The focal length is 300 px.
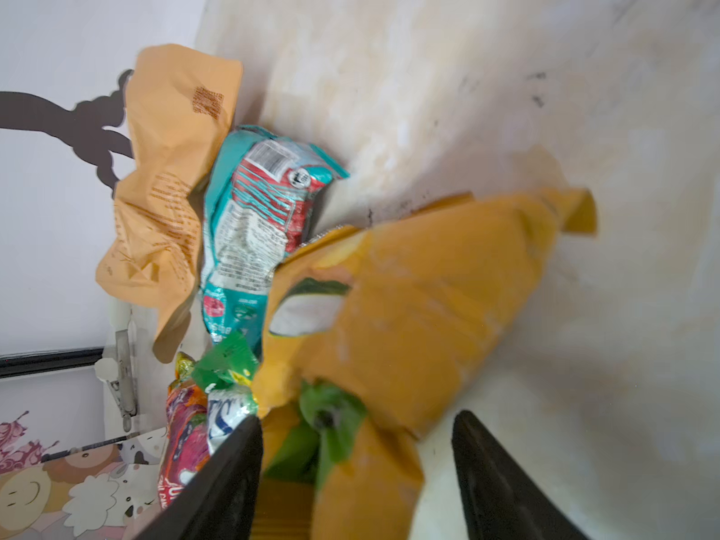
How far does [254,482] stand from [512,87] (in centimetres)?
15.2

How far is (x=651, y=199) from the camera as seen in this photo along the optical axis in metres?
0.087

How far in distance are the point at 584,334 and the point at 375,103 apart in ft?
0.446

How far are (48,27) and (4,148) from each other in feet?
0.612

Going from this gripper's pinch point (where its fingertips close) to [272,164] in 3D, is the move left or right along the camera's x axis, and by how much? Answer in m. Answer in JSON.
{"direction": "left", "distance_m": 0.045}

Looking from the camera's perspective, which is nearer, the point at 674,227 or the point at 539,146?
the point at 674,227

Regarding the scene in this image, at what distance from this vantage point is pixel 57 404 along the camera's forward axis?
0.714 meters

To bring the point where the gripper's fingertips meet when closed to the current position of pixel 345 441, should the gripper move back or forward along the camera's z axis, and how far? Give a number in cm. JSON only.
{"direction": "back", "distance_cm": 1.8}

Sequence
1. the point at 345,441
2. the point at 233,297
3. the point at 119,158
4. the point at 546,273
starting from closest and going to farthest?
1. the point at 345,441
2. the point at 546,273
3. the point at 233,297
4. the point at 119,158

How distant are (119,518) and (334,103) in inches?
13.41

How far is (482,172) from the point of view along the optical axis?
0.394ft

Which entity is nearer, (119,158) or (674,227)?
(674,227)

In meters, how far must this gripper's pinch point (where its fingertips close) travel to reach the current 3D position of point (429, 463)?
0.056

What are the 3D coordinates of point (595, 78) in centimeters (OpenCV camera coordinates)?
(7.6, -5.8, 9.6)

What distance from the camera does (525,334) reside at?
108 millimetres

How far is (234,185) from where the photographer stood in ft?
0.574

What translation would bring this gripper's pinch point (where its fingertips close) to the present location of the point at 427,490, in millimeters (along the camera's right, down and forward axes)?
(31, 41, 36)

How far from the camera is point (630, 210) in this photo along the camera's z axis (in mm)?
90

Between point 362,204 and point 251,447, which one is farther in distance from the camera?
point 362,204

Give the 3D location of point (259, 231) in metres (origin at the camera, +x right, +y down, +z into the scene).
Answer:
(-0.057, -0.021, 0.171)

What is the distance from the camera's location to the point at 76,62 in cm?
38.8

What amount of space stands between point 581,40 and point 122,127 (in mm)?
599

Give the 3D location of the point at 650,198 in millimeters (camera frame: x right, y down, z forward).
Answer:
(83, -19, 87)

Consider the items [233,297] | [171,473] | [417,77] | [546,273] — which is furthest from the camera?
[171,473]

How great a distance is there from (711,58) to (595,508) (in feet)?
0.400

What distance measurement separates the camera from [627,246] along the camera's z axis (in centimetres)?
9.0

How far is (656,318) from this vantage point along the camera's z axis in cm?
8.6
